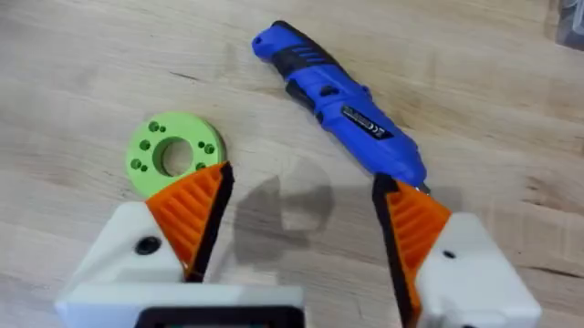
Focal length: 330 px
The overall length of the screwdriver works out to 20.3 centimetres.
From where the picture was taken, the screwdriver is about 29.6 centimetres away.
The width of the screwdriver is 5.5 centimetres.
